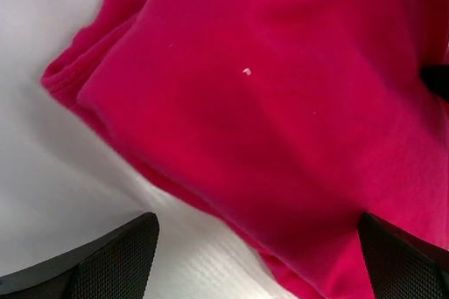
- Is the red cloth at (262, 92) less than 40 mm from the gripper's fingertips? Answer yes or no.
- no
